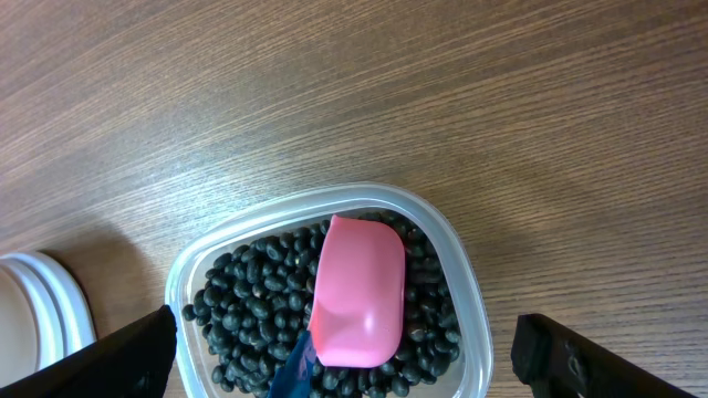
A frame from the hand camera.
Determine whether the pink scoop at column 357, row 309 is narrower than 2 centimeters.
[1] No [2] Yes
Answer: [1] No
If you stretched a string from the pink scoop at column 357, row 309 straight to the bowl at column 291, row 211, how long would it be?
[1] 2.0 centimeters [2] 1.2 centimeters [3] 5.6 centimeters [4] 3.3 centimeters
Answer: [3] 5.6 centimeters
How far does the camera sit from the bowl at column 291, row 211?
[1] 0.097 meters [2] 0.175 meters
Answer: [2] 0.175 meters
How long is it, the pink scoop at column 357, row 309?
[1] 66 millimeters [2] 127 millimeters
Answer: [1] 66 millimeters
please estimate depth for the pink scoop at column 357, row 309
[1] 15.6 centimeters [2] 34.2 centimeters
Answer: [1] 15.6 centimeters
